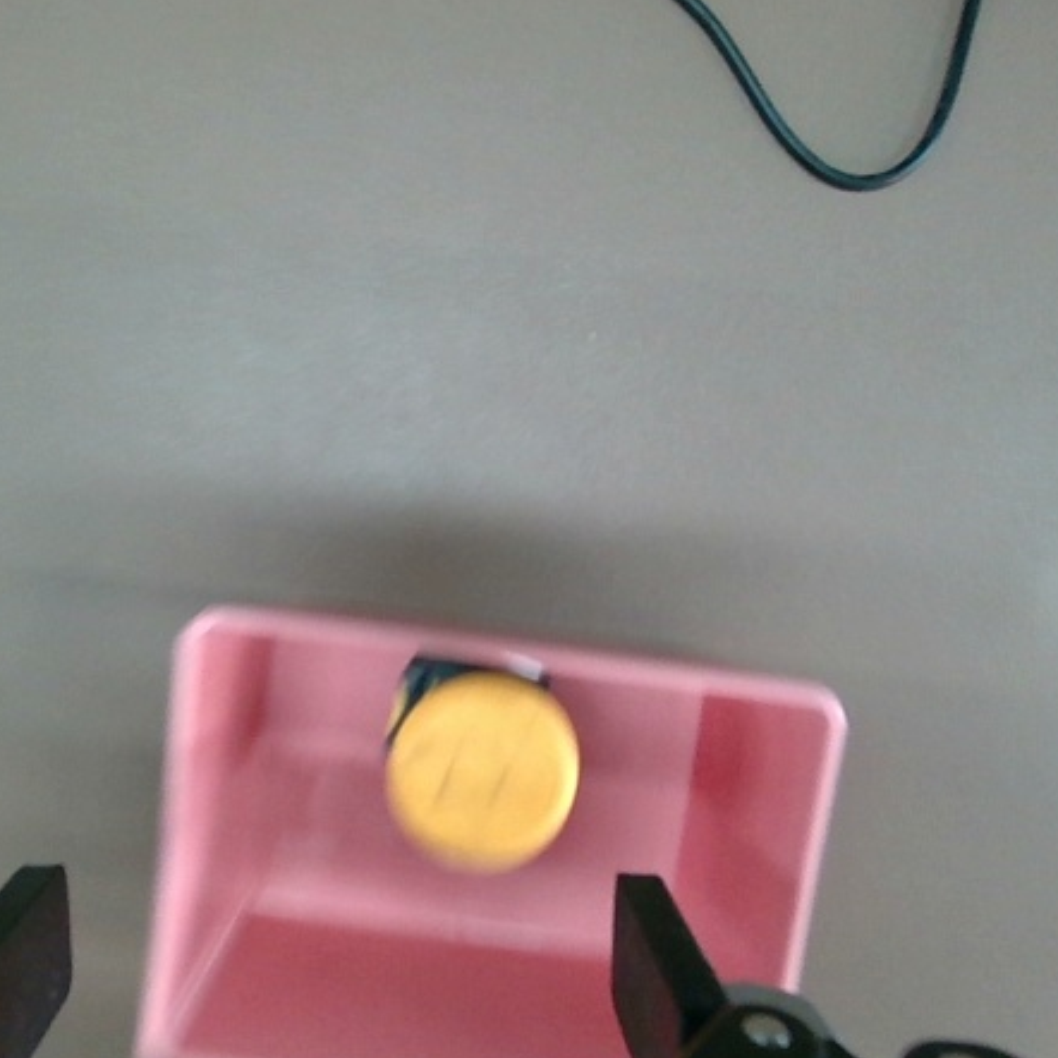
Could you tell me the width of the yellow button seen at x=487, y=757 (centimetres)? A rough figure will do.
4 centimetres.

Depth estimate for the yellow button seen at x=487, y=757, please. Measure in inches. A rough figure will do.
8 inches.

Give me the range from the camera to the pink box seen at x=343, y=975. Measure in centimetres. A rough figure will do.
26 centimetres.

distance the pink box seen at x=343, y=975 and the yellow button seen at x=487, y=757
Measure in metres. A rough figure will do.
0.11 metres.

